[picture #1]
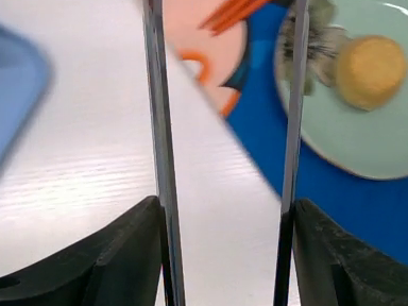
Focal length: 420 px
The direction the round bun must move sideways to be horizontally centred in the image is left.
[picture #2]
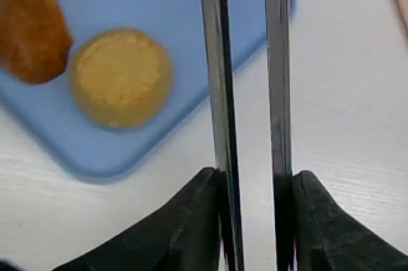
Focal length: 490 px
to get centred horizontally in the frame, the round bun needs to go right.
